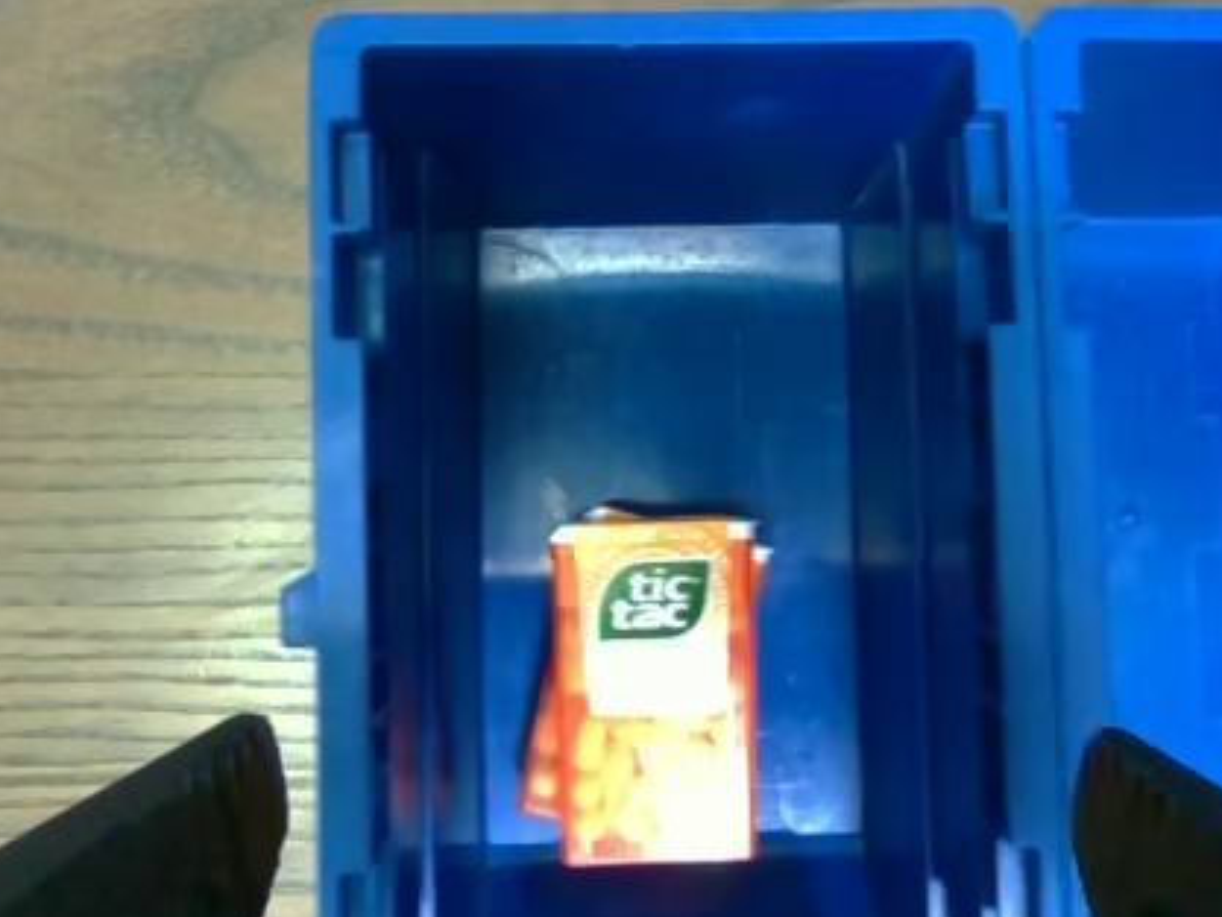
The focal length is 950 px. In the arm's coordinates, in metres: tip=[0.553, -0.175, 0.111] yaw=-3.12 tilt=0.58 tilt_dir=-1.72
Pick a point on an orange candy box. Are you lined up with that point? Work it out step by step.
Orange candy box: at (654, 692)
Spot straight below the gripper: (642, 686)
Offset right in the picture ≈ 0.002 m
Offset up in the picture ≈ -0.001 m
Picture right, in the arm's axes = (cos(yaw), sin(yaw)) = (cos(-3.12), sin(-3.12)) = (-1.000, -0.022)
Picture up, in the arm's axes = (-sin(yaw), cos(yaw)) = (0.022, -1.000)
Move = offset right × picture right + offset up × picture up = 0.002 × (-1.000, -0.022) + (-0.001) × (0.022, -1.000) = (-0.002, 0.001) m
Goal = tip + move = (0.553, -0.175) + (-0.002, 0.001) = (0.551, -0.174) m
Distance to move = √((-0.002)² + 0.001²) = 0.002 m
Lined up (within 0.02 m)? 0.002 < 0.02, so yes
